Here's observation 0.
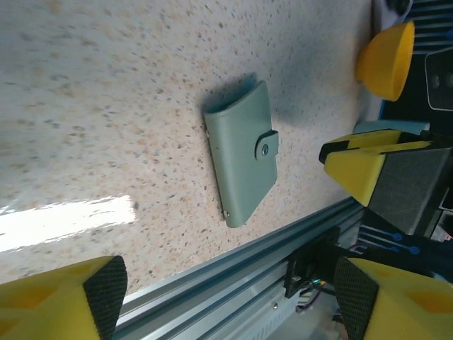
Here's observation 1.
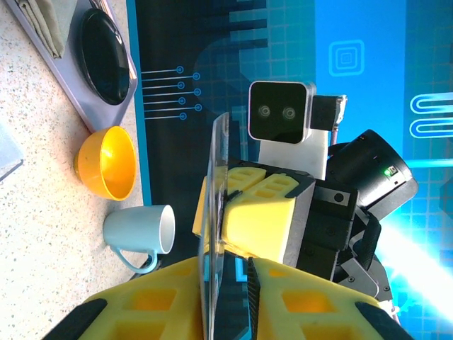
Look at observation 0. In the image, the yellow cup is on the right.
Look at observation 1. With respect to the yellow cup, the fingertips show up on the right side of the frame.
